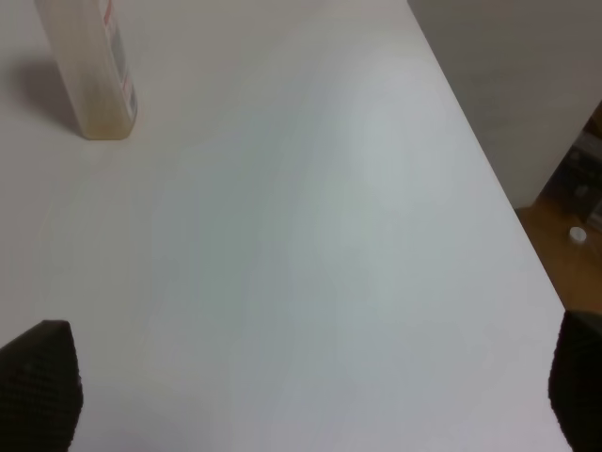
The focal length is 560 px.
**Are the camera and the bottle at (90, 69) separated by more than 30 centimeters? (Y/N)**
Y

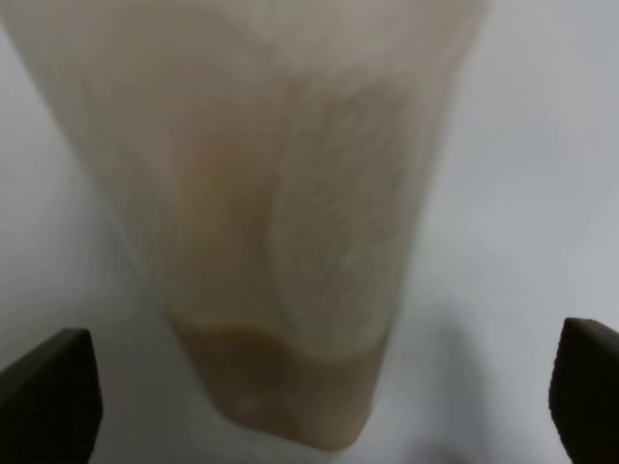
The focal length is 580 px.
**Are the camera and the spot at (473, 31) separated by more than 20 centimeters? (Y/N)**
Y

